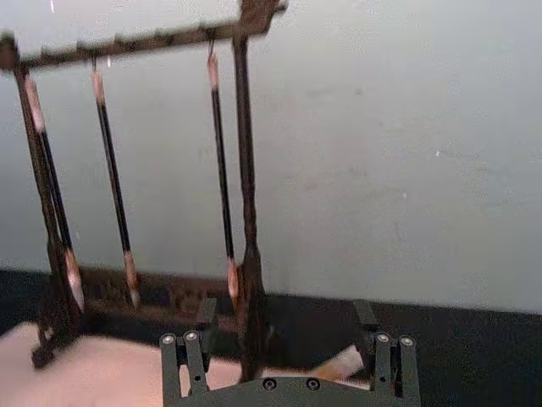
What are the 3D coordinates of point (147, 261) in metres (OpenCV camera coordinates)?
(-0.211, 0.100, 0.578)

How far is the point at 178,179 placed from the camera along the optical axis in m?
0.513

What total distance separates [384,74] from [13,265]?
77.2cm

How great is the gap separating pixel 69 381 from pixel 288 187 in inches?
13.65

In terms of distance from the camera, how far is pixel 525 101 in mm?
364

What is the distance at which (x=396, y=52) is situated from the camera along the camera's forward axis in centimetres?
38.4

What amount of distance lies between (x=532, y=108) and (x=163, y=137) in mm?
469

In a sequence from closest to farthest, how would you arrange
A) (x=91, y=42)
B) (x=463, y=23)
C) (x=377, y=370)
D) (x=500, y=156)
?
(x=377, y=370), (x=463, y=23), (x=500, y=156), (x=91, y=42)

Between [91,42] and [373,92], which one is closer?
[373,92]

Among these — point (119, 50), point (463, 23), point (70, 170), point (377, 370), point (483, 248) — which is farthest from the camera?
point (70, 170)

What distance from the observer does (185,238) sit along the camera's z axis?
54.1cm

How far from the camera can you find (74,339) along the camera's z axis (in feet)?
1.396

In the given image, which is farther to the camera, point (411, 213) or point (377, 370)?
point (411, 213)

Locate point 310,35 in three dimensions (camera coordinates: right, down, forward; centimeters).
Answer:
(5.0, -20.5, 40.4)

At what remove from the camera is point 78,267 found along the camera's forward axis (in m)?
0.393

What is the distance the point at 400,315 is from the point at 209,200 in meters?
0.312

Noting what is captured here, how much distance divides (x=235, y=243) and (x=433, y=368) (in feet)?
0.997

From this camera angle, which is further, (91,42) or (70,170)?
(70,170)

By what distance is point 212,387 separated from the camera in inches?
13.61

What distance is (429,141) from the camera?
0.401 metres

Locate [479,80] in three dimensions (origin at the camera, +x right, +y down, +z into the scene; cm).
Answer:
(23.6, -13.7, 37.0)

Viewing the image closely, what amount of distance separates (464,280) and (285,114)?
32.2cm

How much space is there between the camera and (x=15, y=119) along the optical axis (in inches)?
22.33
